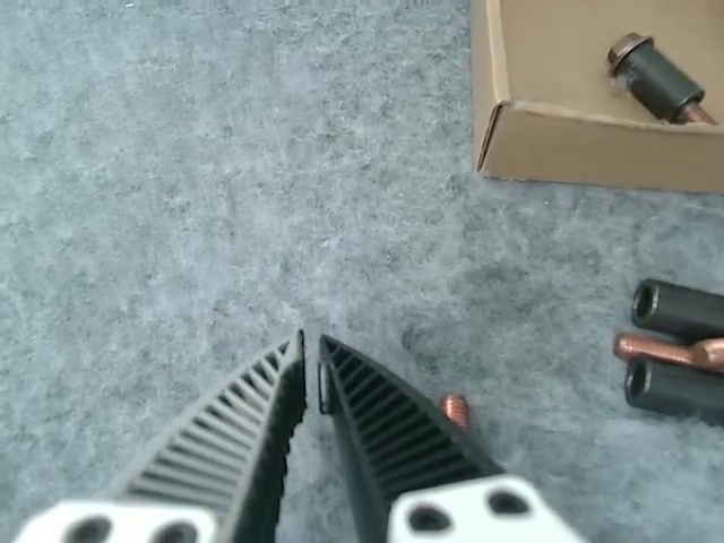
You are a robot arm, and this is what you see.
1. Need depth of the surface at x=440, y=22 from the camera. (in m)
about 0.240 m
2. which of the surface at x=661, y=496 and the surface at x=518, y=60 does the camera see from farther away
the surface at x=518, y=60
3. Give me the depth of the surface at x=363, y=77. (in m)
about 0.221 m
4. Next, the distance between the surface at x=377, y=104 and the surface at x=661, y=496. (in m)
about 0.171 m
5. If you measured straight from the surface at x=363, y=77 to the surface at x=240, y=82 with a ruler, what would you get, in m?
about 0.053 m
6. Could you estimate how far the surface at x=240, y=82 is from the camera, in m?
about 0.217 m
